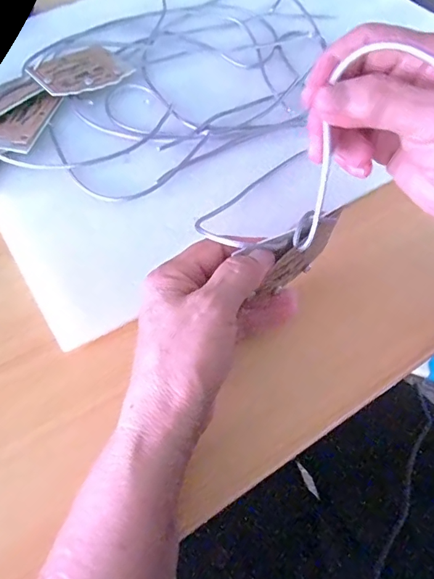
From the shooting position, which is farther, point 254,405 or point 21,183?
point 21,183

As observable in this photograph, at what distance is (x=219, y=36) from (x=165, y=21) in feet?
0.19

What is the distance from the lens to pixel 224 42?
1.465ft

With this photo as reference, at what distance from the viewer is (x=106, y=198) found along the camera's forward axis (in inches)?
13.34

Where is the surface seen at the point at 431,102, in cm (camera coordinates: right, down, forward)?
(9.5, -8.3, 19.2)

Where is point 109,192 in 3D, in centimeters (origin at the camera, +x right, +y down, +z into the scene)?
(-8.5, -7.6, 34.1)

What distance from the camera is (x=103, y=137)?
0.37 metres

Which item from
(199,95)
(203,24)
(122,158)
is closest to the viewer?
(122,158)

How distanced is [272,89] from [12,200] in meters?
0.25

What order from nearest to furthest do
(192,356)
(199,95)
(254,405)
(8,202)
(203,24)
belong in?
(192,356) → (254,405) → (8,202) → (199,95) → (203,24)

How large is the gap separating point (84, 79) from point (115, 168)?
10.0 centimetres

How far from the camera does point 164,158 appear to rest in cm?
36.1

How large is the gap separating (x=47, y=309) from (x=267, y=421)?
0.16 m

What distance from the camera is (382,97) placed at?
0.20m

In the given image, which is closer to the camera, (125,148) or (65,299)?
(65,299)

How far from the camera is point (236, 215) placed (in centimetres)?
33.7

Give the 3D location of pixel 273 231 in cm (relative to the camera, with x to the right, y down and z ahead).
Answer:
(4.4, -4.5, 33.9)

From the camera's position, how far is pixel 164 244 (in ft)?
1.05

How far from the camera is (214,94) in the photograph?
40.4cm

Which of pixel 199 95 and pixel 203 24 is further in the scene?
pixel 203 24

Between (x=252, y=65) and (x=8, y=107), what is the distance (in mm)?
231

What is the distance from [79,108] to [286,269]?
243 mm

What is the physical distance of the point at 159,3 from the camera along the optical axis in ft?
1.52
